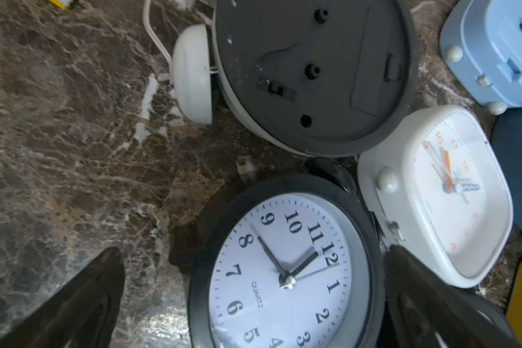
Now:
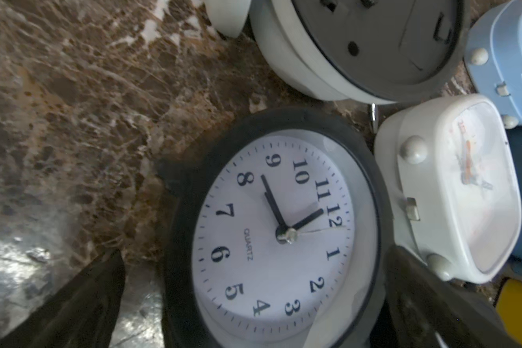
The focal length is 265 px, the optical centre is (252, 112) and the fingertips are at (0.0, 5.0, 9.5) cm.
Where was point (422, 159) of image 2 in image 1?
[395, 189]
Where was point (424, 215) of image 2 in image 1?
[407, 236]
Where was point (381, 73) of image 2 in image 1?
[336, 134]
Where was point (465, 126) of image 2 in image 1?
[441, 136]
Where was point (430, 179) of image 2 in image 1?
[405, 205]
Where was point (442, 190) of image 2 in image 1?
[416, 214]
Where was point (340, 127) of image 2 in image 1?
[318, 183]
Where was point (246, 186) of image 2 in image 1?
[247, 247]
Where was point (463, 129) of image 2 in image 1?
[440, 139]
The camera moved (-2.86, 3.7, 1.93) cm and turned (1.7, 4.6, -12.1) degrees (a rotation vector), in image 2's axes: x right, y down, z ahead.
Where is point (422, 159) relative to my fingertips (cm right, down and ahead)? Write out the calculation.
Same point in image 1: (395, 189)
Lens distortion: small
With the camera's turn undone = (395, 189) rotated by (-1.7, -4.6, 12.1) degrees = (351, 220)
Shift in x = 351 − 422 = -71 px
Pixels from centre = 351 − 252 = 99 px
Depth = (focal length × move right − pixels from centre × move ahead) ÷ shift = (265 × (-2.86) − 99 × 1.93) ÷ (-71) = (-757.9 − 191.07) ÷ (-71) = -948.97 ÷ (-71) = 13.4 cm
Right of the camera ≈ 8.6 cm
Down from the camera ≈ 2.2 cm
Offset = (right, down, depth) − fingertips = (8.6, 2.2, 13.4) − (0.0, 5.0, 9.5) = (8.6, -2.8, 3.9) cm
Between the fingers? no
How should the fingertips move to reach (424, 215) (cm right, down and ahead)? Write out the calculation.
Same point in image 1: (407, 236)
Lens distortion: small
With the camera's turn undone = (407, 236) rotated by (-1.7, -4.6, 12.1) degrees = (353, 268)
Shift in x = 353 − 424 = -71 px
Pixels from centre = 353 − 252 = 101 px
Depth = (focal length × move right − pixels from centre × move ahead) ÷ shift = (265 × (-2.86) − 101 × 1.93) ÷ (-71) = (-757.9 − 194.93) ÷ (-71) = -952.83 ÷ (-71) = 13.4 cm
Right of the camera ≈ 8.7 cm
Down from the camera ≈ 4.9 cm
Offset = (right, down, depth) − fingertips = (8.7, 4.9, 13.4) − (0.0, 5.0, 9.5) = (8.7, -0.1, 3.9) cm
Between the fingers? no
